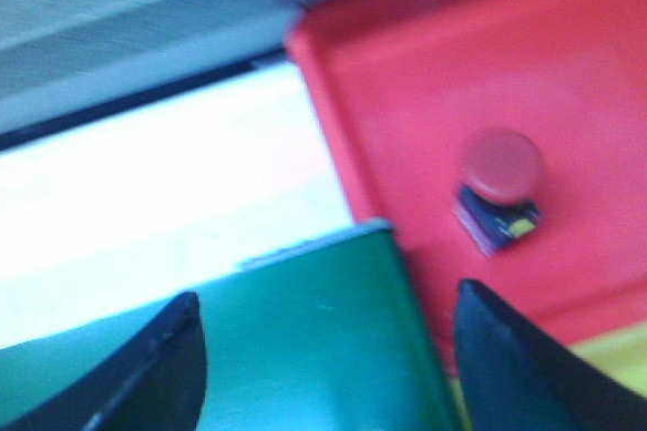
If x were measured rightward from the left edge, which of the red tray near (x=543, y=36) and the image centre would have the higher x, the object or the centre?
the object
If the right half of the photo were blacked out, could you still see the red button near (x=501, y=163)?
no
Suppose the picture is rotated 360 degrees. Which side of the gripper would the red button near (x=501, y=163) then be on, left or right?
right
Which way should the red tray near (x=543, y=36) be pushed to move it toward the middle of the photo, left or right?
left
